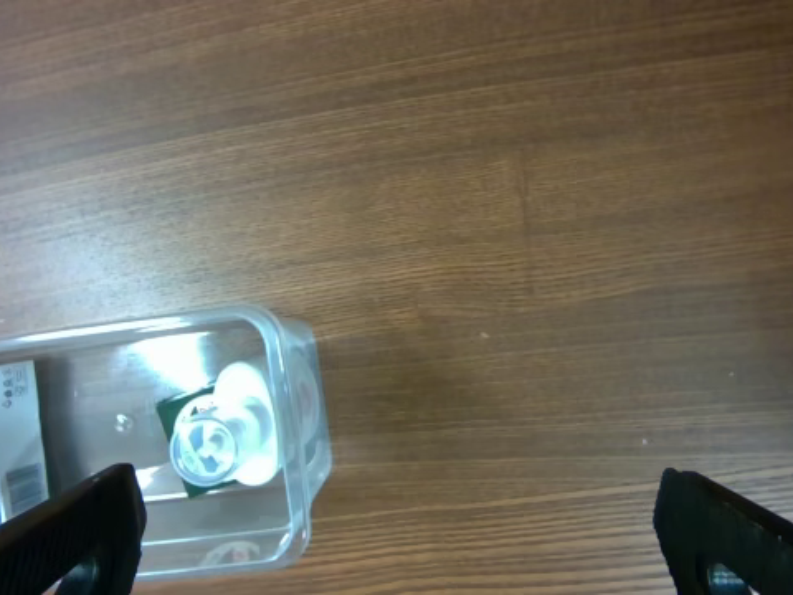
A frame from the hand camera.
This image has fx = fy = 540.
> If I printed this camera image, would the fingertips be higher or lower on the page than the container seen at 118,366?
Lower.
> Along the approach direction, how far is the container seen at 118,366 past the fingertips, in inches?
~9.7in.
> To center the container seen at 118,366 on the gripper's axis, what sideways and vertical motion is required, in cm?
Left by 20.9cm and down by 13.0cm.
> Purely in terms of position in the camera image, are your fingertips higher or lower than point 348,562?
Higher.
